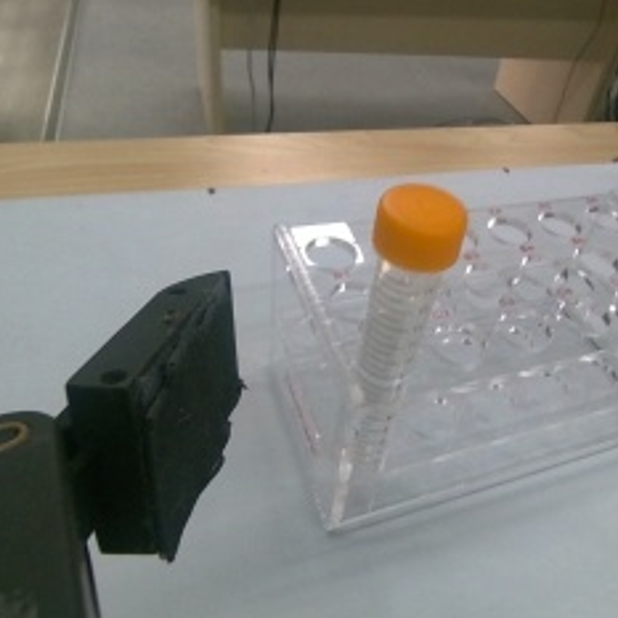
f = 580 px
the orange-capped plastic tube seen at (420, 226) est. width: 1.9 cm.
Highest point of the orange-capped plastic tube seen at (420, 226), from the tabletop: 12.1 cm.
